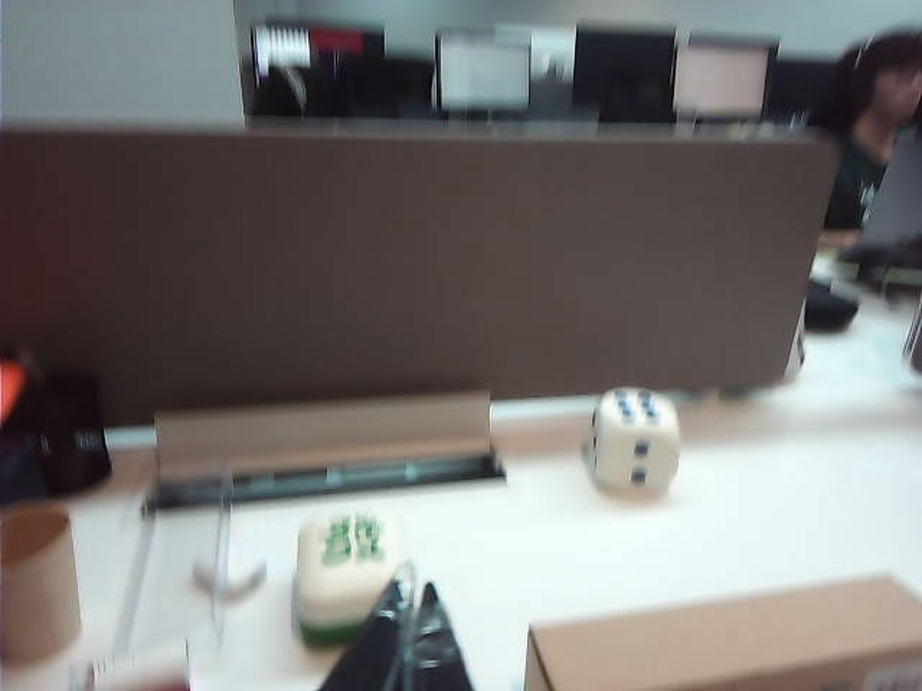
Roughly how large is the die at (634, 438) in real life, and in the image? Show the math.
True size ≈ 11.0 cm
Opposite edges: (631, 488), (638, 389)
Size in the image = √((638 − 631)² + (488 − 389)²) = 99 px
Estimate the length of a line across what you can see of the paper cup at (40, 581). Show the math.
True size ≈ 11.2 cm
Opposite edges: (40, 503), (40, 657)
Size in the image = 657 − 503 = 154 px
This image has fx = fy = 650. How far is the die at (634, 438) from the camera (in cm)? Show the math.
Depth = focal length × true size / size in the image = 650 × 11.0 / 99 = 72.2 cm
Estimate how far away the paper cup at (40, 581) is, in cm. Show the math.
Depth = focal length × true size / size in the image = 650 × 11.2 / 154 = 47.3 cm
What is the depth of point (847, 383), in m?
0.96
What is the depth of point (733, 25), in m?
3.55
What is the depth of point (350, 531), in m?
0.53
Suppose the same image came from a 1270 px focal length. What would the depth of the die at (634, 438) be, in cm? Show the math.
Depth = focal length × true size / size in the image = 1270 × 11.0 / 99 = 141.1 cm
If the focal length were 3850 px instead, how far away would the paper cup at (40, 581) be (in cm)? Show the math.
Depth = focal length × true size / size in the image = 3850 × 11.2 / 154 = 280.0 cm
